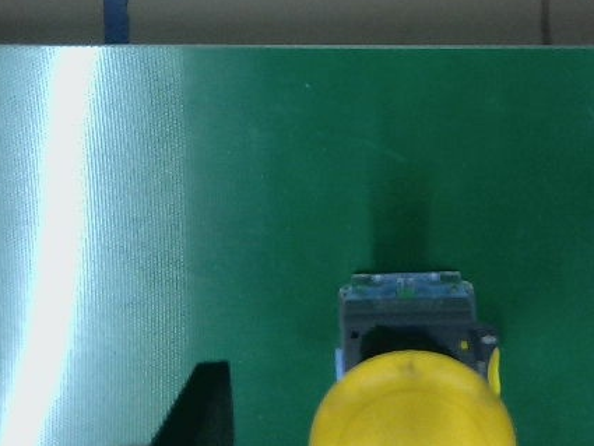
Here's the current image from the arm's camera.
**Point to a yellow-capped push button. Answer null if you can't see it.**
<414, 414>

